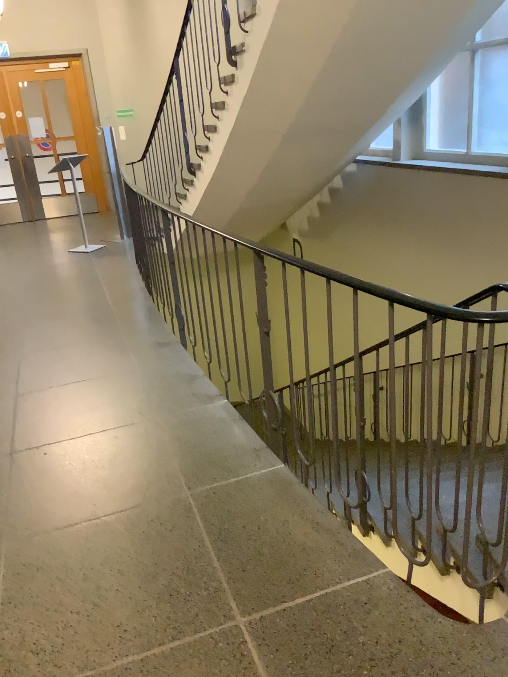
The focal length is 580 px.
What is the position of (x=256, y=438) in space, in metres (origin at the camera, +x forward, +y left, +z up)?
(2.67, -0.01, -0.46)

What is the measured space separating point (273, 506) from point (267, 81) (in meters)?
2.85

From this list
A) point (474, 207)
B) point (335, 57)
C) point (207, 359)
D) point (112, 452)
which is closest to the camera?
point (112, 452)

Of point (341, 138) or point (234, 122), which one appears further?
point (341, 138)

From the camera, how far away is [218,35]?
422 centimetres

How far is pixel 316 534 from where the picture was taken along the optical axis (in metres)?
2.01

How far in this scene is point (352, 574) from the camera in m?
1.82

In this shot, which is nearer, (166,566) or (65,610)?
(65,610)

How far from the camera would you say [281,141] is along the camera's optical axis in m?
4.53

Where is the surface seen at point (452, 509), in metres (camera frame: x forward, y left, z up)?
(2.04, -0.70, -0.60)

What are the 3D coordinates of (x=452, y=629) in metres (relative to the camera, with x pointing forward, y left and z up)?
(1.62, -0.55, -0.81)

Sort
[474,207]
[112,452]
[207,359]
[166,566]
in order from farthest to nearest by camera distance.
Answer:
1. [474,207]
2. [207,359]
3. [112,452]
4. [166,566]

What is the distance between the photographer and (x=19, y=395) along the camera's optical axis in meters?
3.28

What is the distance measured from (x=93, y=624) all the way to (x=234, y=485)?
759mm

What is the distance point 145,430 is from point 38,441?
511 millimetres

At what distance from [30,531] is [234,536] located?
0.77 m

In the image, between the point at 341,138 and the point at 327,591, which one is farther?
the point at 341,138

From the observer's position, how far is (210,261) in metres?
2.90

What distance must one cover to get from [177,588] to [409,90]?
371 centimetres

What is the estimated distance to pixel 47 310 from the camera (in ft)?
15.3

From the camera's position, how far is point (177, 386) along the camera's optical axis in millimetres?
3202

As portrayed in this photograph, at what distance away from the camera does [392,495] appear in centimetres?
237

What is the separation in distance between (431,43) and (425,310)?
2.82 m
